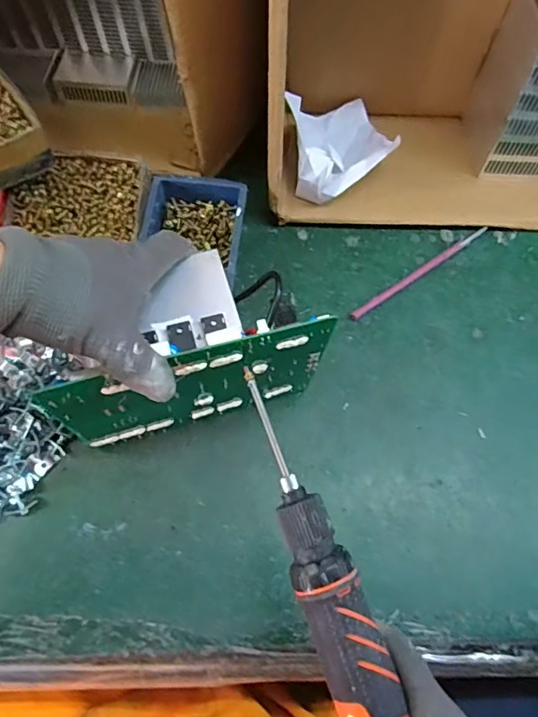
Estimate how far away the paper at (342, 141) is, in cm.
55.7
